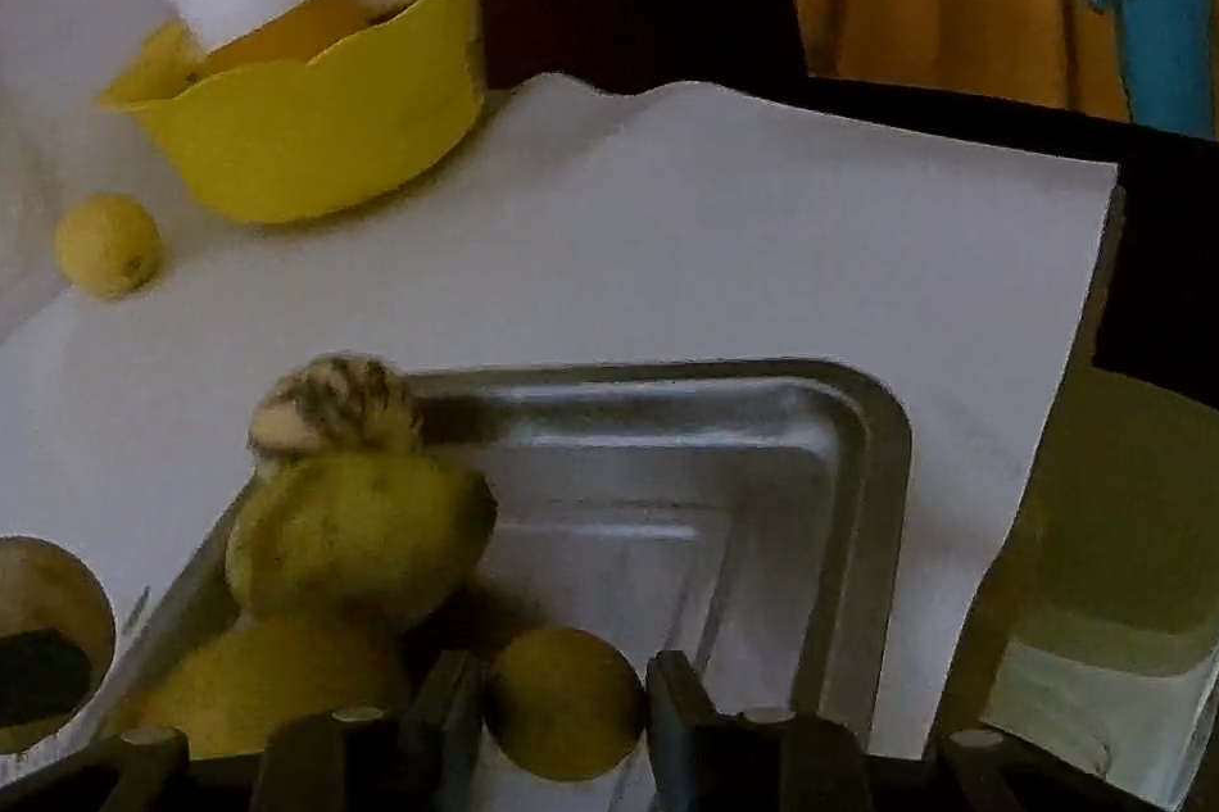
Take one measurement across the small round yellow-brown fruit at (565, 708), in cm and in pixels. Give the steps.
Actual span ≈ 2.4 cm
Opposite edges: (565, 627), (565, 781)
Span in the image = 781 - 627 = 154 px
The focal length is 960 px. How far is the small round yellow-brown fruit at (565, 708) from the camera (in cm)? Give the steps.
Depth = focal length · actual span / span in the image = 960 · 2.4 / 154 = 15.0 cm
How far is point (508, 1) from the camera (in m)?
0.523
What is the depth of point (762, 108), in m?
0.444
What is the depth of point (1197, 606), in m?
0.467
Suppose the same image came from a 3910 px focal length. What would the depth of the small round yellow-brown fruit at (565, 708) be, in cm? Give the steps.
Depth = focal length · actual span / span in the image = 3910 · 2.4 / 154 = 60.9 cm
